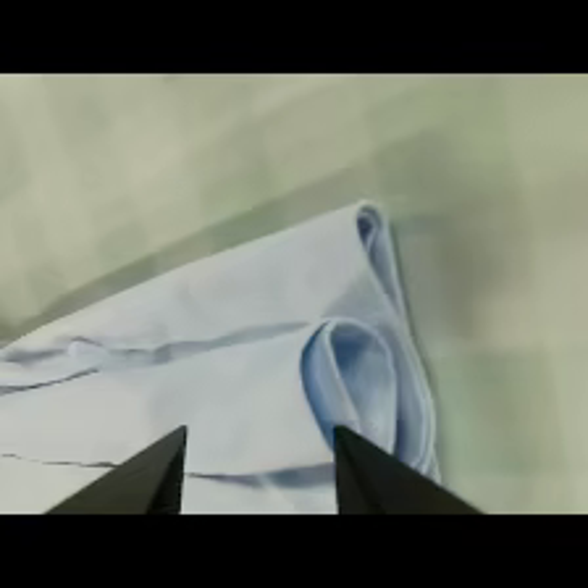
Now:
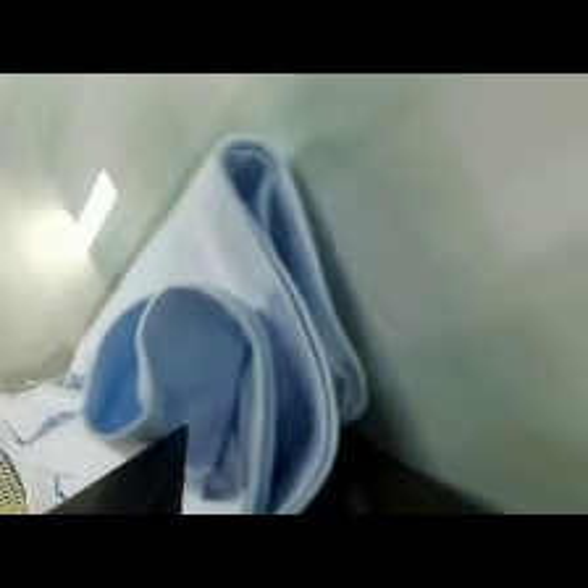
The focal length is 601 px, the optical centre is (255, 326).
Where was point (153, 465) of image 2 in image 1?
on the gripper
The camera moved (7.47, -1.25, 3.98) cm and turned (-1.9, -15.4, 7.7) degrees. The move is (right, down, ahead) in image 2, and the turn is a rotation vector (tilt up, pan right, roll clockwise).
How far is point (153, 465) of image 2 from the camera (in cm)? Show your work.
Same point in image 1: it moves with the camera, so can't triangulate
Depth by eye: about 15.8 cm
